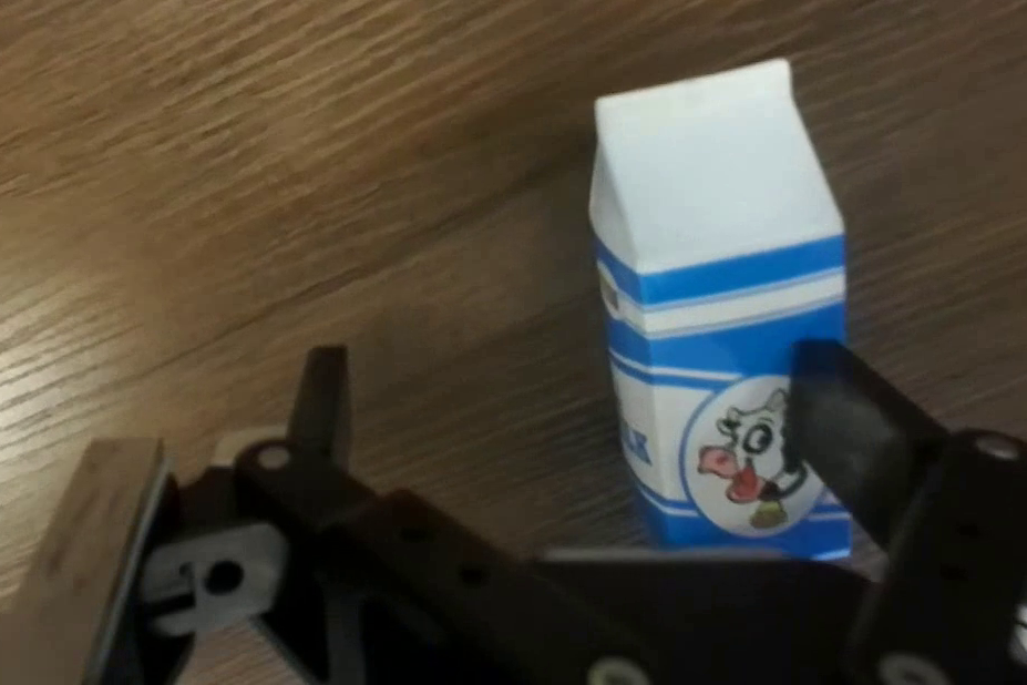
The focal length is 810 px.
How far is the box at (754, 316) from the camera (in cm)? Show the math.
Physical span ≈ 4.3 cm
Edge pixels: (609, 336), (845, 305)
Span in the image = √((845 - 609)² + (336 - 305)²) = 238 px
Distance from the camera = focal length · physical span / span in the image = 810 · 4.3 / 238 = 14.6 cm
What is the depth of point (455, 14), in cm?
17.2
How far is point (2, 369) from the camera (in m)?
0.206
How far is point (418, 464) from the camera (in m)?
0.216
